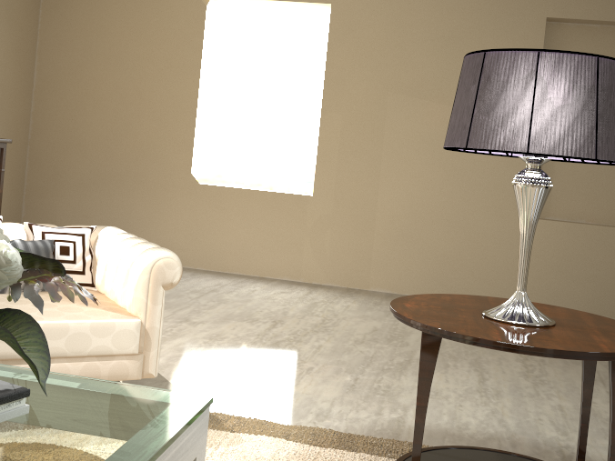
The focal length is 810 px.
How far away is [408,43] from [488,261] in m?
1.57

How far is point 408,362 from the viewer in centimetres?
368

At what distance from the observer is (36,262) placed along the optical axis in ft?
5.40

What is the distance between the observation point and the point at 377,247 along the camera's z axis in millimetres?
5556

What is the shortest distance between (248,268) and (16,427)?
284cm

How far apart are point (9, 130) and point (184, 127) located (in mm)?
1230

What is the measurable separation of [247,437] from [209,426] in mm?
150

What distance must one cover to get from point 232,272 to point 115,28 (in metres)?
1.96

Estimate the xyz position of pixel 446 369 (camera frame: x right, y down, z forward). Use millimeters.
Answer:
(612, 612, 3619)

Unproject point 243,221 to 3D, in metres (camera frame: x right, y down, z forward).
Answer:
(-0.45, -0.07, 5.70)

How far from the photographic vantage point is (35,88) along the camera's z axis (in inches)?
232

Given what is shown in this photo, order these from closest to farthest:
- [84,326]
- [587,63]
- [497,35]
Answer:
[587,63] < [84,326] < [497,35]

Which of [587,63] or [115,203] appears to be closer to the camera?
[587,63]

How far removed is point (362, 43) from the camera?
17.9ft

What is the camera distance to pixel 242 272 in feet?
18.8

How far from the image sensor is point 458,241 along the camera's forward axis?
17.9 ft

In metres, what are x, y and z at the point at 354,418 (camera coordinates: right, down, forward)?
(0.16, 0.64, 2.82)

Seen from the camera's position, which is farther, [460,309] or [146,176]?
[146,176]

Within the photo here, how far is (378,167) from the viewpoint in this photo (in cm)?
551

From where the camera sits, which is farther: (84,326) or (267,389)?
(267,389)

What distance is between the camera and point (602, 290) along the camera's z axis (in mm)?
5332

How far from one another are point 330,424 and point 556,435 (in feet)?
2.62

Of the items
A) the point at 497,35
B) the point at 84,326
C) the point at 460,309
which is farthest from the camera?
the point at 497,35
